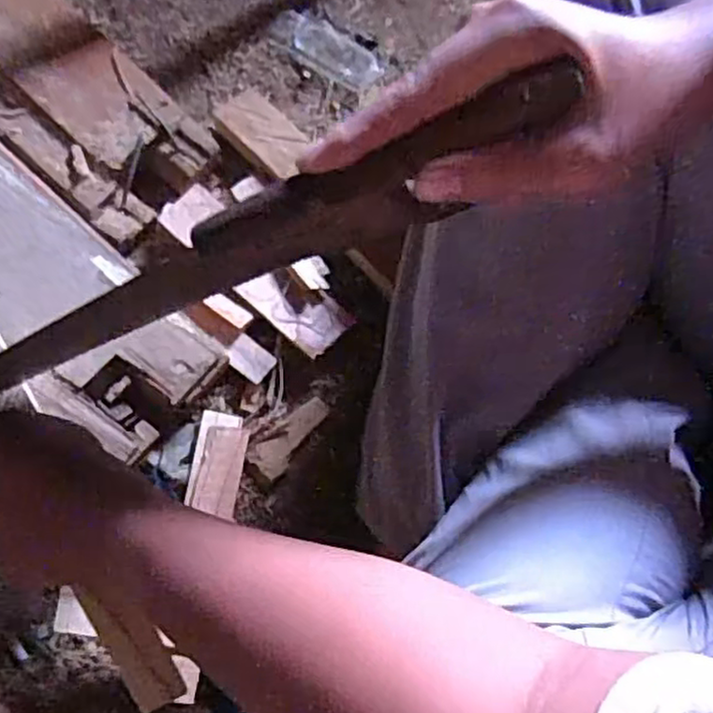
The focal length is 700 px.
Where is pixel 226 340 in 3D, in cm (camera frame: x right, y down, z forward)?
(-11.2, -1.1, 59.0)

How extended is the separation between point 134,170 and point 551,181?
0.429 meters

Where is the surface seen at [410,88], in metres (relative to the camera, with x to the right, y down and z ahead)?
(0.020, -0.108, 0.308)

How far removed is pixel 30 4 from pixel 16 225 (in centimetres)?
28.6

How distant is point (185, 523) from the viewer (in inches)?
12.66

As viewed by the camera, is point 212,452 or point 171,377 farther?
point 212,452

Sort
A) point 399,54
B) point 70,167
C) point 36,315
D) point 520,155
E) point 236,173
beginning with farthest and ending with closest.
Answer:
1. point 399,54
2. point 236,173
3. point 70,167
4. point 36,315
5. point 520,155

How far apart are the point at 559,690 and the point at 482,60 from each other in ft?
0.789

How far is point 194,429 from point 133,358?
0.473 ft

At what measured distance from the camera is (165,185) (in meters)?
0.637

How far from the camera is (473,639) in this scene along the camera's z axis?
0.254 meters

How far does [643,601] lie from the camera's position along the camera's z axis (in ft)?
1.131

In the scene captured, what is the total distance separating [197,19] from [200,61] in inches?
2.14

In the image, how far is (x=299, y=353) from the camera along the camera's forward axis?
59.4 cm

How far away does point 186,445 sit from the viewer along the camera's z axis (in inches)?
22.49

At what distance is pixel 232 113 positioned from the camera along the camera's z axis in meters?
0.686

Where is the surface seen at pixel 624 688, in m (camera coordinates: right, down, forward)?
(0.082, 0.103, 0.215)

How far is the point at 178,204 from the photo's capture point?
63.5 cm

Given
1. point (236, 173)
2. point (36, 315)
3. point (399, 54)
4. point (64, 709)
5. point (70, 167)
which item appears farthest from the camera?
point (399, 54)

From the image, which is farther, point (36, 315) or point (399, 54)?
point (399, 54)

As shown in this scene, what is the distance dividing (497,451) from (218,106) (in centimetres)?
44.8

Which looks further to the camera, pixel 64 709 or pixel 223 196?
pixel 223 196

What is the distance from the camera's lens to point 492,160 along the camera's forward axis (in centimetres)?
31.1
